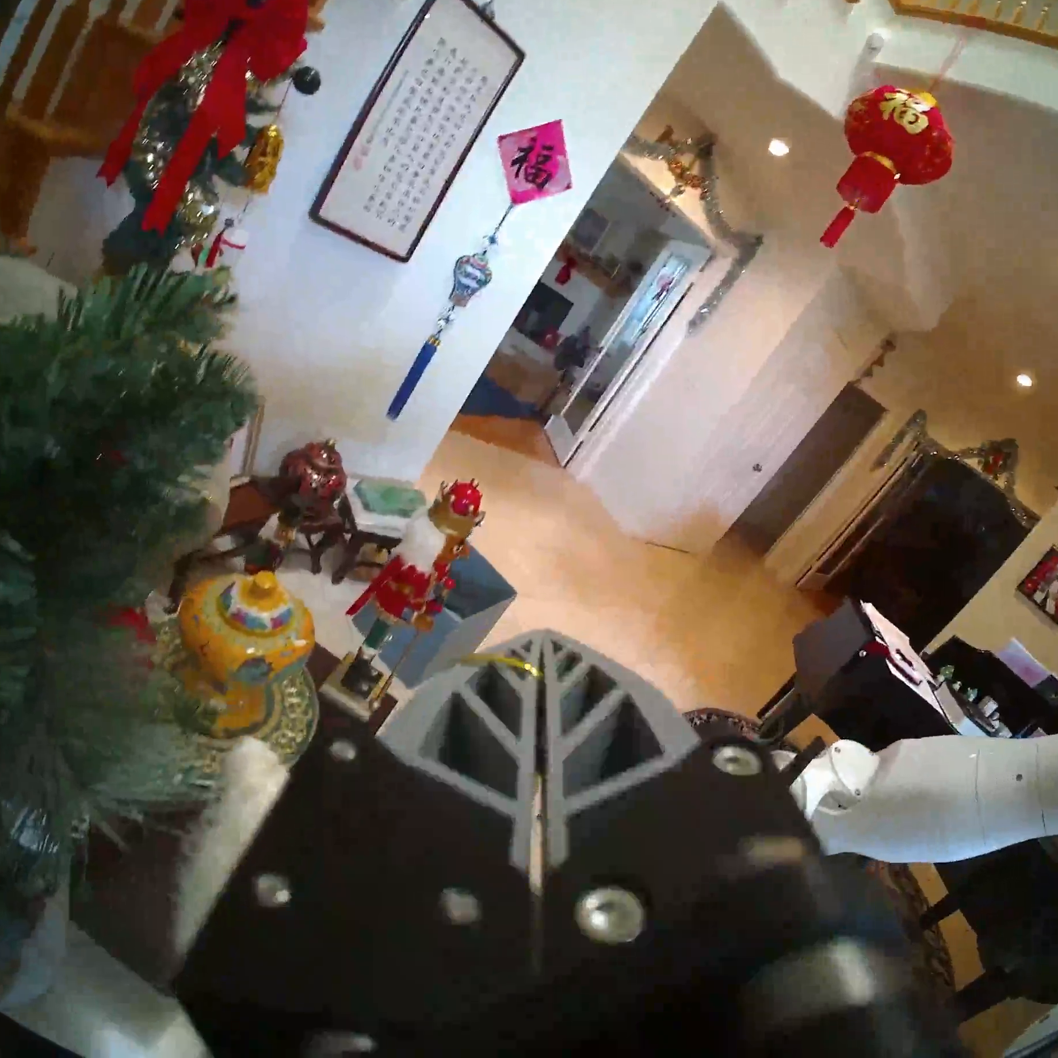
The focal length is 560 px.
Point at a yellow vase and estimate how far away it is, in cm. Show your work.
Location: (244, 627)
Edges: (190, 657), (311, 651)
Span in pixels = √((311 − 190)² + (657 − 651)²) = 121 px
Real span ≈ 12.6 cm
Depth = focal length × real span ÷ span in pixels = 560 × 12.6 ÷ 121 = 58.3 cm
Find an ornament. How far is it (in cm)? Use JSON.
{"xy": [264, 152], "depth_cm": 83.0}
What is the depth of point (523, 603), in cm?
261.8
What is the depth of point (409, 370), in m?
1.911
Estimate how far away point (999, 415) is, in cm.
429.7
